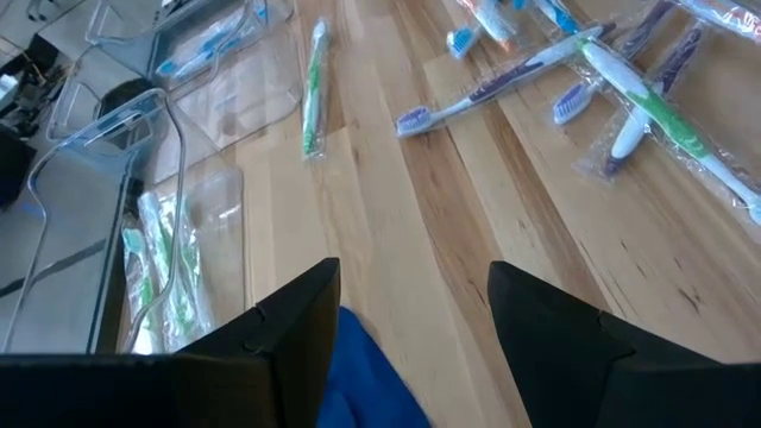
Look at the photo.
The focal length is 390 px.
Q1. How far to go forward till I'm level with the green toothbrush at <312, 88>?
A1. 0.327m

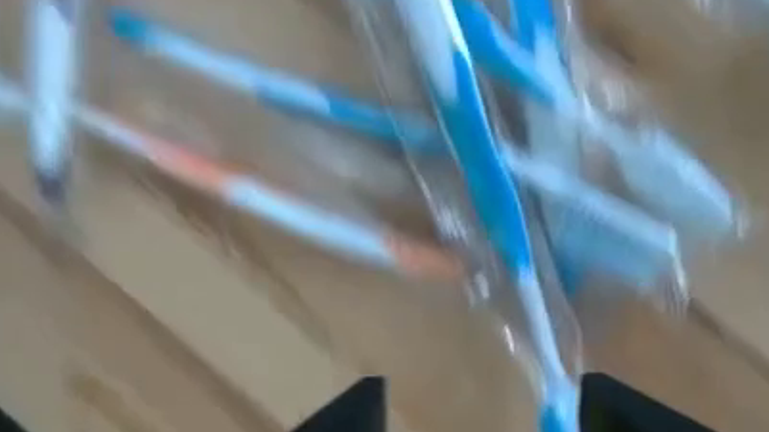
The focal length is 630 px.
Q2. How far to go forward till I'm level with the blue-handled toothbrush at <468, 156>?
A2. 0.070m

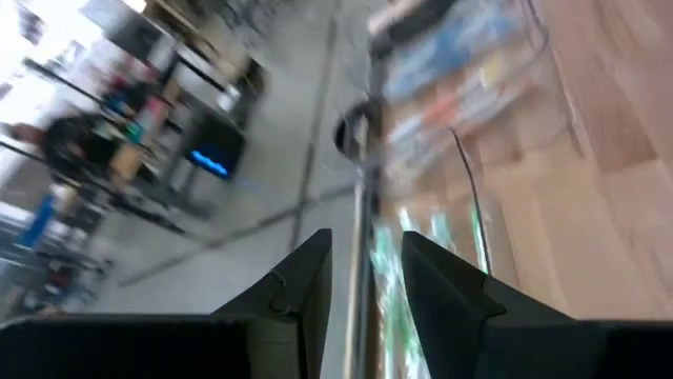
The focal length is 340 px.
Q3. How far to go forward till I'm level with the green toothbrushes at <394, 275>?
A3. 0.219m

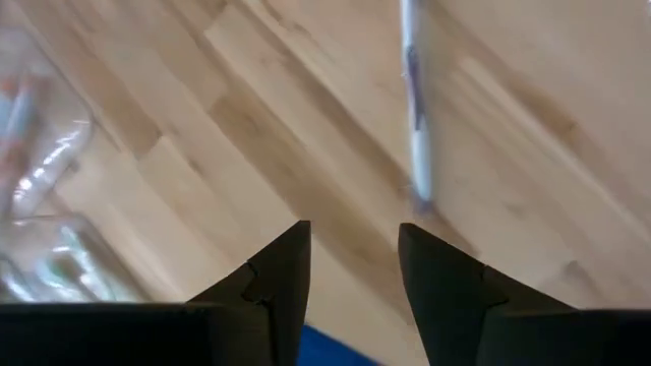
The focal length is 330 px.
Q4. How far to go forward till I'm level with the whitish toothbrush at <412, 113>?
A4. 0.151m

